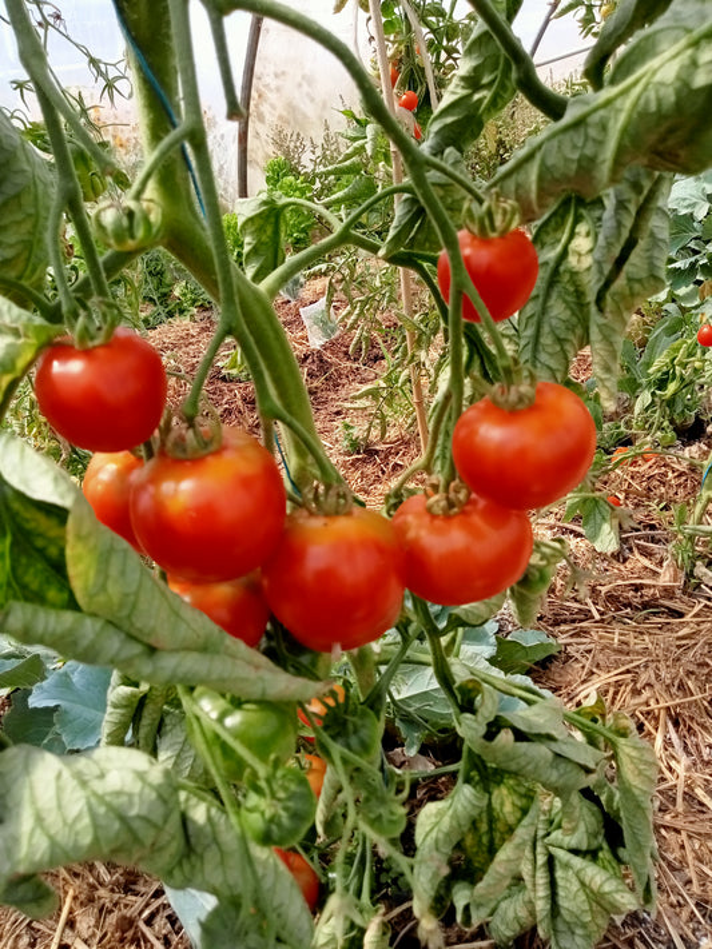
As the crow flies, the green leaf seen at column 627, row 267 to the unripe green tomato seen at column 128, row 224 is 24.2 cm.
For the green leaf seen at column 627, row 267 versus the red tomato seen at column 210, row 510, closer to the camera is the red tomato.
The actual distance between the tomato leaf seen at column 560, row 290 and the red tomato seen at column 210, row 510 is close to 23.1 cm.
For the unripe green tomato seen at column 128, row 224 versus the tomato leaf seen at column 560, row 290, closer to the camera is the unripe green tomato.
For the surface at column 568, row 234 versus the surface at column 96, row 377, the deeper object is the surface at column 568, row 234.
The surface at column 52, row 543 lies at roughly 46.8 cm from the camera.
